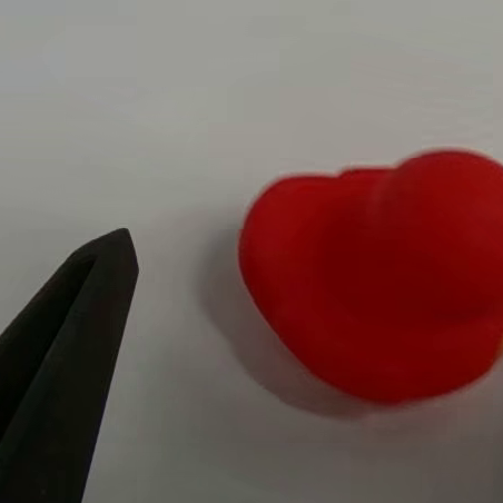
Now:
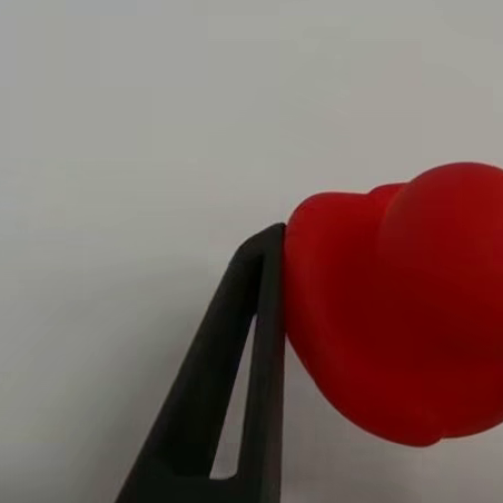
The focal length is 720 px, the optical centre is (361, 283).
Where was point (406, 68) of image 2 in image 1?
out of view
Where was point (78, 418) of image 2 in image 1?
out of view
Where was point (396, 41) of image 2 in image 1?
out of view
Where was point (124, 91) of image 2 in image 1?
out of view
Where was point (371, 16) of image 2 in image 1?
out of view
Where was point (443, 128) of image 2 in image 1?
out of view
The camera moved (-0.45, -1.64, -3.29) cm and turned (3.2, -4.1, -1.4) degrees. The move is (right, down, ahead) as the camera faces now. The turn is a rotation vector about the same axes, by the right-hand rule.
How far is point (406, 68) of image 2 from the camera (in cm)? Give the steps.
In image 1: out of view, so can't triangulate
Depth ≈ 23.8 cm
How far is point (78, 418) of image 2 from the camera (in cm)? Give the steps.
In image 1: out of view, so can't triangulate
Depth ≈ 17.5 cm
